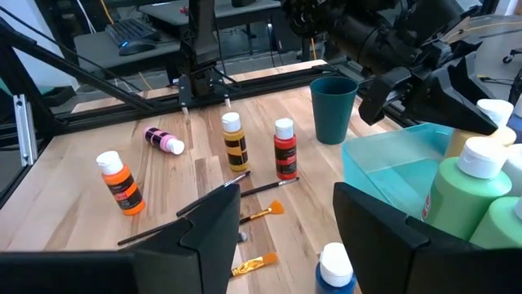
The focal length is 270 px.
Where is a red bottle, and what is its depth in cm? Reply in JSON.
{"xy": [285, 140], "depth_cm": 38.7}
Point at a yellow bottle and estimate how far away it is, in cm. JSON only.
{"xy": [232, 131], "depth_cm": 41.2}
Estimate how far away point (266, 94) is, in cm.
70.4
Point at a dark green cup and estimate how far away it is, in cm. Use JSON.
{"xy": [339, 103], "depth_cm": 43.5}
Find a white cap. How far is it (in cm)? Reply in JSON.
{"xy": [483, 158], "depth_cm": 19.5}
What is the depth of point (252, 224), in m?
0.364
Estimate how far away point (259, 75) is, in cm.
80.6
